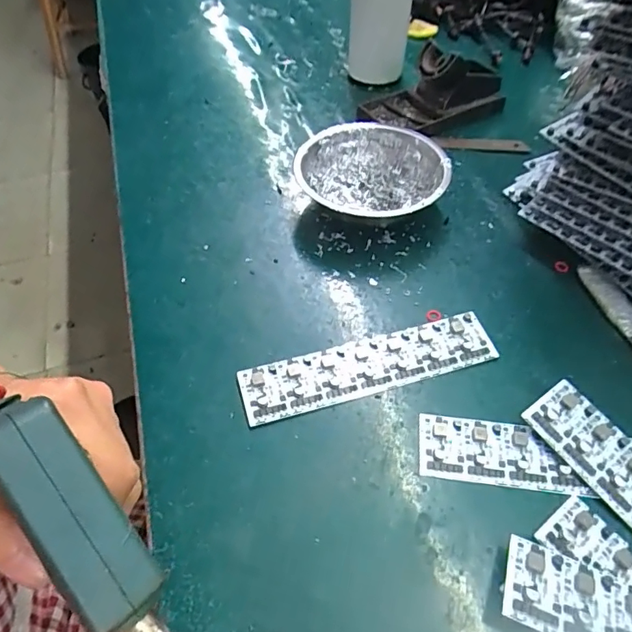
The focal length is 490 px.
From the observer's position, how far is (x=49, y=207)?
151.7 centimetres

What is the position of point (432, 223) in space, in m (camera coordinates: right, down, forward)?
(0.101, -0.080, 0.424)

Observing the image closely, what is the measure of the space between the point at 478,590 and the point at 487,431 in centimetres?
9.0

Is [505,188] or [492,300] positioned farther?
[505,188]

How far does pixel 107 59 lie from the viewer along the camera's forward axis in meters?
0.603

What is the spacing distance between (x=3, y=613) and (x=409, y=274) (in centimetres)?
33.6

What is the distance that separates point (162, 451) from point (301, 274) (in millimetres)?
168

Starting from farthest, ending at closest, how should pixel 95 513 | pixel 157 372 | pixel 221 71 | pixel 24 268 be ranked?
pixel 24 268 → pixel 221 71 → pixel 157 372 → pixel 95 513

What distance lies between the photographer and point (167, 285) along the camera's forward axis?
386 mm

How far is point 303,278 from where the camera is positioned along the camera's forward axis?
0.384 m

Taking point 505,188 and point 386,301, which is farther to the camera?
point 505,188

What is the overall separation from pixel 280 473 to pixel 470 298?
19.3cm

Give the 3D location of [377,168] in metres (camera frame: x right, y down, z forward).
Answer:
(0.057, -0.137, 0.455)

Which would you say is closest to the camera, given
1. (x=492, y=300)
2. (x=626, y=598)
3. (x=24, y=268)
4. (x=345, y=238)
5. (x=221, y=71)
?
(x=626, y=598)

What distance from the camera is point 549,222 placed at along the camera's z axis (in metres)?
0.387

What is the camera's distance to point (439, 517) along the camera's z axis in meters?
0.279

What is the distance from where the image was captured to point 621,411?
1.016ft

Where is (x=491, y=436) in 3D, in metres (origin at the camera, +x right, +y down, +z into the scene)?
(0.109, 0.075, 0.306)

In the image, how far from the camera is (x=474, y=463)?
29.5 centimetres

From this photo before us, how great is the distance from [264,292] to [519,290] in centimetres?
19.6

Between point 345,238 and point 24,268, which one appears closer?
point 345,238

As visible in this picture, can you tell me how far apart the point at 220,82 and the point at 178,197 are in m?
0.200

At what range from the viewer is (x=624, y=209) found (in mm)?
355
